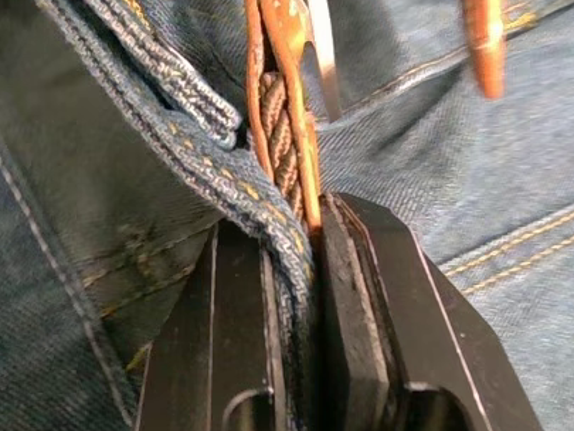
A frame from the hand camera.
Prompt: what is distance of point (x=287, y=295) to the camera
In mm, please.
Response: Roughly 72 millimeters.

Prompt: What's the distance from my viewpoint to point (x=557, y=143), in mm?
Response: Roughly 167 millimeters.

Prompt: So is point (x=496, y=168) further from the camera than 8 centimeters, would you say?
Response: Yes.

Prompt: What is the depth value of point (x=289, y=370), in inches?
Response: Roughly 2.8 inches.

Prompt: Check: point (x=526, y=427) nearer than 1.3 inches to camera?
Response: No.

